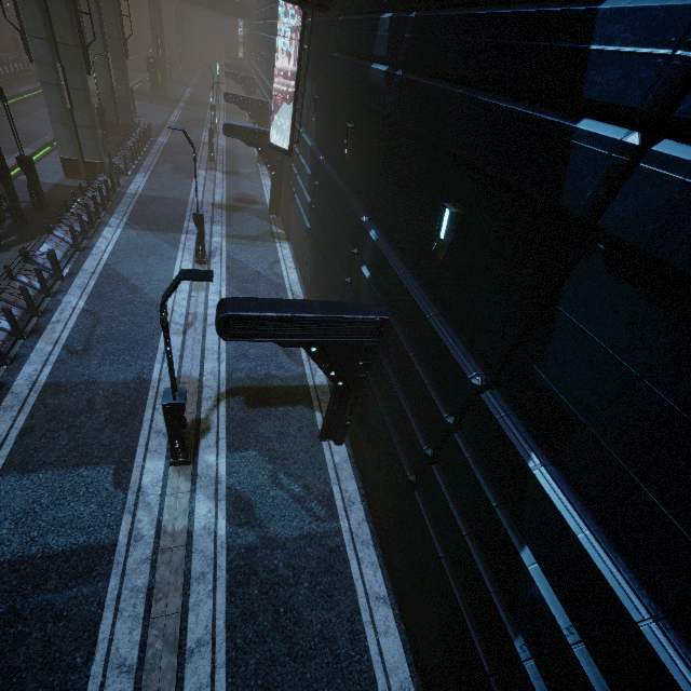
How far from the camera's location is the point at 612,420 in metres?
3.46

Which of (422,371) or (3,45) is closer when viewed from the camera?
(422,371)

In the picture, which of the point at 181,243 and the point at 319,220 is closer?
the point at 319,220

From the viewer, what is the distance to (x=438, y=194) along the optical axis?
627 centimetres

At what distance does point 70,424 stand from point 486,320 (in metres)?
10.7

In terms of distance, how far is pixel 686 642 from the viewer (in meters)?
2.95

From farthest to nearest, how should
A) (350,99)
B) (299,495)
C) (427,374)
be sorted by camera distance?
1. (350,99)
2. (299,495)
3. (427,374)

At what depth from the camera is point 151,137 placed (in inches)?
1208

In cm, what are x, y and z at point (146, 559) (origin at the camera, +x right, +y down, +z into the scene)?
(-431, 464, 748)

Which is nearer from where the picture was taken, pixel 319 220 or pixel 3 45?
pixel 319 220

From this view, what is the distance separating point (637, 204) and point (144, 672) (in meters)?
9.93

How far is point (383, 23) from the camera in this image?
7.95 meters

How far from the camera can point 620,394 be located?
3.39m

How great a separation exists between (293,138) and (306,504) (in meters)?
16.7

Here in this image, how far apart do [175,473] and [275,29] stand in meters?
30.9

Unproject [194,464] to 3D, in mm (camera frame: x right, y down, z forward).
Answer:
(-4049, 3208, 9289)

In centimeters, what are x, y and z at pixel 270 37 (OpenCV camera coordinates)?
(-612, -2513, 2817)

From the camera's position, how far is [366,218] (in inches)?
370

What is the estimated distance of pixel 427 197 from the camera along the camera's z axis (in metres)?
6.64

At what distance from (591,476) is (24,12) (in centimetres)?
2760

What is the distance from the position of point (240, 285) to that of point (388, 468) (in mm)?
11440

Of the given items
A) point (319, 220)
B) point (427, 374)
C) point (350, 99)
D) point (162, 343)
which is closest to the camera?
point (427, 374)

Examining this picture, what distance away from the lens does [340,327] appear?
7.55 metres
